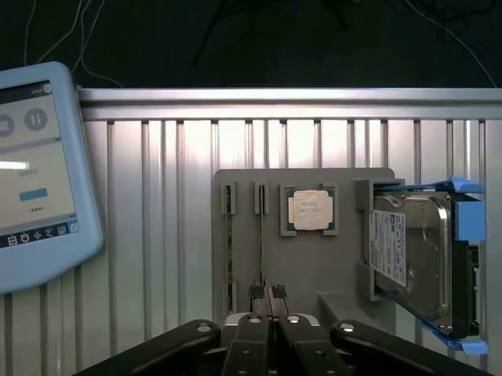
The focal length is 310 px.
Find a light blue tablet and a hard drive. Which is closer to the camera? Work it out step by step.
Light blue tablet: at (51, 231), depth ≈ 31.9 cm
Hard drive: at (426, 269), depth ≈ 22.9 cm
Compare the depths: 22.9 < 31.9
Closer: hard drive
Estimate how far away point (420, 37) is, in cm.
121.1
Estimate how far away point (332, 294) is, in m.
0.351
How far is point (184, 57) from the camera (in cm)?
116.9
